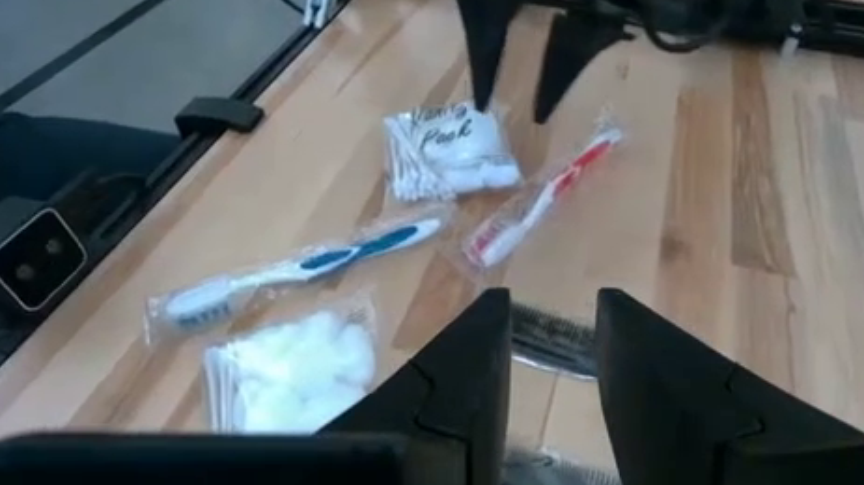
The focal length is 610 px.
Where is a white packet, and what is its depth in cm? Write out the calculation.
Pixel: (452, 159)
Opposite edges: (388, 160), (508, 143)
Apparent span = √((508 − 388)² + (160 − 143)²) = 121 px
Actual span ≈ 8.3 cm
Depth = focal length × actual span / apparent span = 610 × 8.3 / 121 = 41.8 cm
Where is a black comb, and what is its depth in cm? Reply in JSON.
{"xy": [553, 338], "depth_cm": 32.7}
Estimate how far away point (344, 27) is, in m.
0.550
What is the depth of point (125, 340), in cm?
31.5
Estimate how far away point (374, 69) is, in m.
0.504
